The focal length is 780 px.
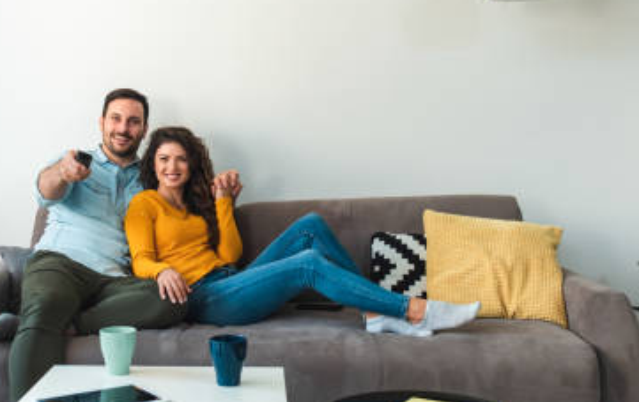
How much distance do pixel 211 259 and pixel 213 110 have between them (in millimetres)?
738

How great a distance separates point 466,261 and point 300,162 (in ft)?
2.74

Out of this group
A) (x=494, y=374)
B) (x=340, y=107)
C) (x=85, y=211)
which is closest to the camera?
(x=494, y=374)

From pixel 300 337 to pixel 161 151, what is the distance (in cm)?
83

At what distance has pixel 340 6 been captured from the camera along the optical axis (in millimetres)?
3182

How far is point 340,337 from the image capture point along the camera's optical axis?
2.33 meters

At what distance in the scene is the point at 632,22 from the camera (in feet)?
10.8

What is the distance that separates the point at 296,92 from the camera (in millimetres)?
3188

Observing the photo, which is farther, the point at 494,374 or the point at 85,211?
the point at 85,211

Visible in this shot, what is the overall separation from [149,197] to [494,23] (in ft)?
5.19

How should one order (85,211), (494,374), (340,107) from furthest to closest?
(340,107) > (85,211) > (494,374)

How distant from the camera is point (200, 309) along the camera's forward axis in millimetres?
2501

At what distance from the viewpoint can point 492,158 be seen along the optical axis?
10.7 feet

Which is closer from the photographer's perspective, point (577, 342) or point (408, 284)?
point (577, 342)

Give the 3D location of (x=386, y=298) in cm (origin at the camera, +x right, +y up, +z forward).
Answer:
(21, -30, 244)

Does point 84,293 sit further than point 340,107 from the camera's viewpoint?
No

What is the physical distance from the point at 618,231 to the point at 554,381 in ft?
4.07

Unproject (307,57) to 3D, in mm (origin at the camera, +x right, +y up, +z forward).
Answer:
(-52, 583, 3181)

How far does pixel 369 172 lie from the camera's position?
323 cm

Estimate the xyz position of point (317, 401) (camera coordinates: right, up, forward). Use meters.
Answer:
(-0.01, -0.57, 2.24)

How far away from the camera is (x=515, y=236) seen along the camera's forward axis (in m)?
2.77

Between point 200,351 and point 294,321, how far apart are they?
1.27ft

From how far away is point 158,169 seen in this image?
2691mm
